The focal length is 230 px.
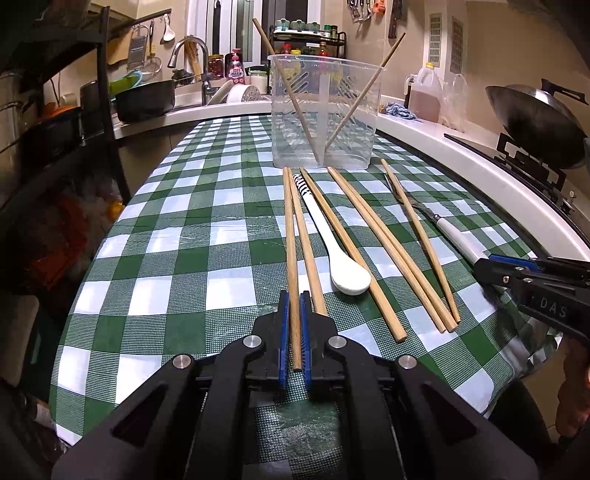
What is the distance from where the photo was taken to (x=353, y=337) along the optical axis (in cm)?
11.3

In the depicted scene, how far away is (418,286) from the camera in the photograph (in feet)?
0.451

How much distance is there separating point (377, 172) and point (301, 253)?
0.208 meters

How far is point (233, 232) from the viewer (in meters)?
0.184

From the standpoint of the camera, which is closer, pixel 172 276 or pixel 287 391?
pixel 287 391

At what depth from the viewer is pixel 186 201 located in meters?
0.223

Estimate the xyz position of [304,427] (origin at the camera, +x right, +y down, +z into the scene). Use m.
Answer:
(0.004, 0.084, 0.076)

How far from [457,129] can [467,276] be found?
85.8 centimetres

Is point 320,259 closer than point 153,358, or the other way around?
point 153,358

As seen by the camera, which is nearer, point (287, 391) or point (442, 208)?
point (287, 391)

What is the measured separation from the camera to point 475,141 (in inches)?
19.69

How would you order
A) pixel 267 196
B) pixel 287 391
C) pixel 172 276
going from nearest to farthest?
pixel 287 391, pixel 172 276, pixel 267 196

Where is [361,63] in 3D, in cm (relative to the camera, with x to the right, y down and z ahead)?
(8.3, -22.1, 21.2)

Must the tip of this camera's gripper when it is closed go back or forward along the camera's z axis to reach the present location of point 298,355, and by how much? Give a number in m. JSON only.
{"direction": "back", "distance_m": 0.026}

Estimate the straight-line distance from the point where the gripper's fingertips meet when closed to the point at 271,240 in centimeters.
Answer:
6.1

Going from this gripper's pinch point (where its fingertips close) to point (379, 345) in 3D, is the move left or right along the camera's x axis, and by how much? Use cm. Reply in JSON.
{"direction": "right", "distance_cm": 4.6}

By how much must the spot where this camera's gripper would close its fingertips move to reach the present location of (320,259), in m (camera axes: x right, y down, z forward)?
(0.018, -0.021, 0.031)

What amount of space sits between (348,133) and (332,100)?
0.167ft

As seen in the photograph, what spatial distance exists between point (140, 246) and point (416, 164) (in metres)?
0.427

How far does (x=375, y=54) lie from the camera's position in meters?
0.700

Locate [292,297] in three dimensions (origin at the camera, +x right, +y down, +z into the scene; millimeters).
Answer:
(-2, 34, 133)

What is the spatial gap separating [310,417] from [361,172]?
0.293 metres

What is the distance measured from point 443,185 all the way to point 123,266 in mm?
408

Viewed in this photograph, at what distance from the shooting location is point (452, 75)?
1.937ft

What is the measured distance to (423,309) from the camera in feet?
0.414

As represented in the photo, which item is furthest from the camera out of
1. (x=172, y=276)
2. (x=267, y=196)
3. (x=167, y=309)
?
(x=267, y=196)

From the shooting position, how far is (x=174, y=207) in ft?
0.696
